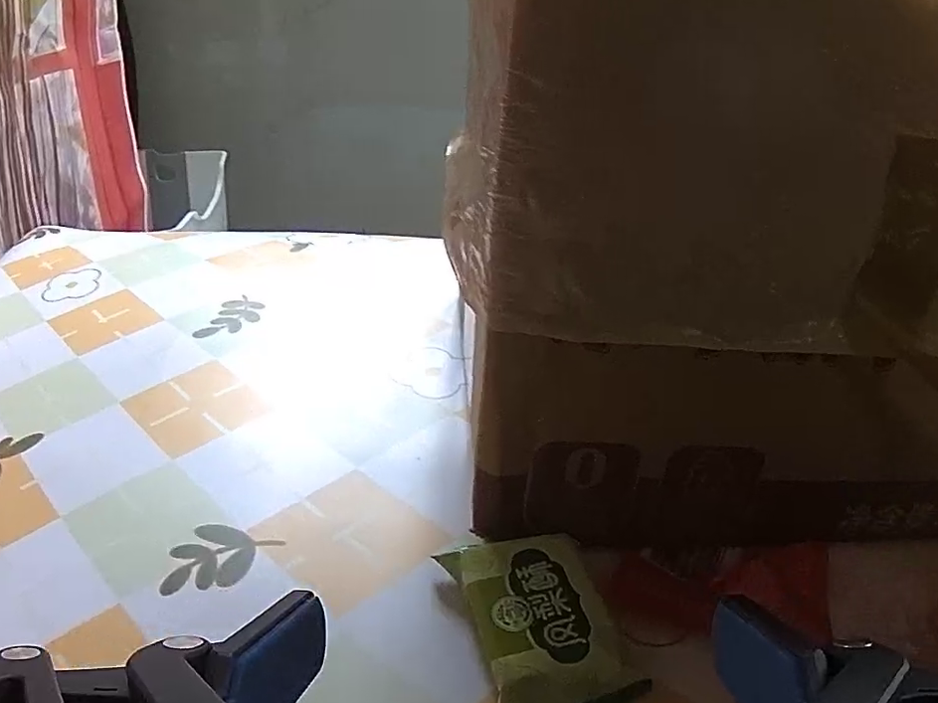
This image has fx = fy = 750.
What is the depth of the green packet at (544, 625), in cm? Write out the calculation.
Real span ≈ 4.1 cm
Edge pixels: (481, 648), (604, 605)
Apparent span = √((604 − 481)² + (648 − 605)²) = 130 px
Distance from the camera = focal length × real span / apparent span = 750 × 4.1 / 130 = 23.7 cm
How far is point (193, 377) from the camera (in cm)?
33.4
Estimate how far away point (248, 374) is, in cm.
33.9
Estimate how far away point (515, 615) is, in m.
0.226
